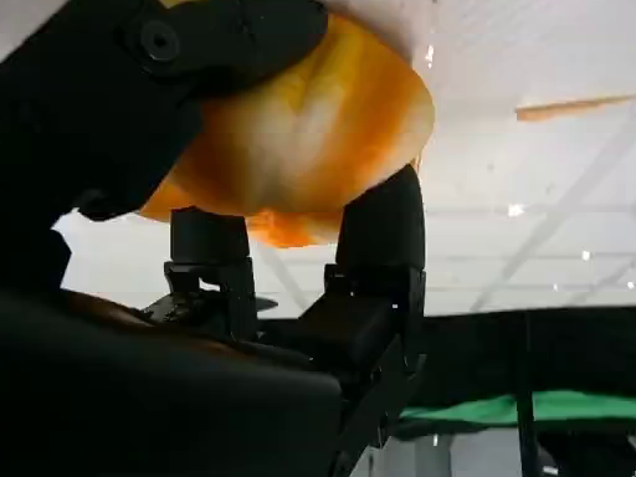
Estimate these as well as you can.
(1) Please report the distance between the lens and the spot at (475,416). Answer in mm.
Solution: 816 millimeters.
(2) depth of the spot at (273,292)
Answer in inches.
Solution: About 17 inches.
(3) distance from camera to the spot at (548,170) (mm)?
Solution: Around 210 millimeters.
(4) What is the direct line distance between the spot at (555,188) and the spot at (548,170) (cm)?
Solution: Roughly 2 centimeters in a straight line.
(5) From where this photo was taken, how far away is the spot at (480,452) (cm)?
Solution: I'd estimate 129 centimeters.
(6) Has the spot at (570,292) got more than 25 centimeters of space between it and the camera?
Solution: yes
